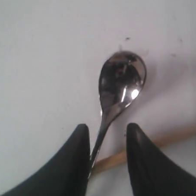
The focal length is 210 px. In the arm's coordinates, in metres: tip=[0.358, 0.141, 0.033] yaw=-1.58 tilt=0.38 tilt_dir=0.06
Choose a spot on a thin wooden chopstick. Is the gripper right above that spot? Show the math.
Thin wooden chopstick: at (185, 130)
Where the gripper would land: (106, 140)
Error right in the picture ~ 0.056 m
Error up in the picture ~ 0.008 m
Picture right, in the arm's axes = (cos(yaw), sin(yaw)) = (cos(-1.58), sin(-1.58)) = (-0.009, -1.000)
Picture up, in the arm's axes = (-sin(yaw), cos(yaw)) = (1.000, -0.009)
Move = error right * picture right + error up * picture up = 0.056 * (-0.009, -1.000) + 0.008 * (1.000, -0.009) = (0.007, -0.056) m
Target = tip + move = (0.358, 0.141) + (0.007, -0.056) = (0.365, 0.085) m
Length of the move = sqrt(0.007**2 + (-0.056)**2) = 0.056 m
Lined up (within 0.02 m)? 0.056 >= 0.02, so no
